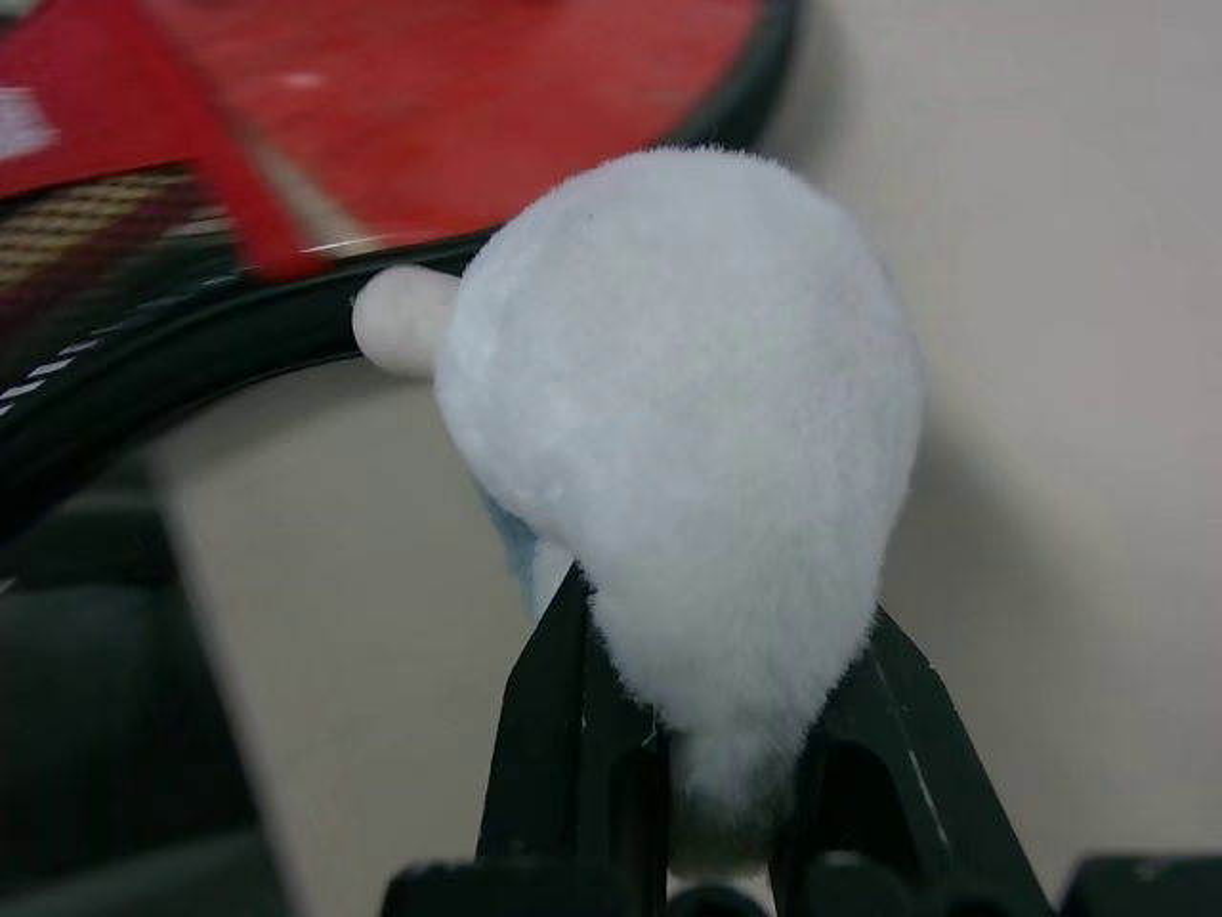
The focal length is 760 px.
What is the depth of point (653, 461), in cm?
6.3
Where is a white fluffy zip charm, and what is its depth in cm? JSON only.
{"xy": [680, 430], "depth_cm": 6.2}
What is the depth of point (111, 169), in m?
0.160
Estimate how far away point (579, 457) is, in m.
0.067
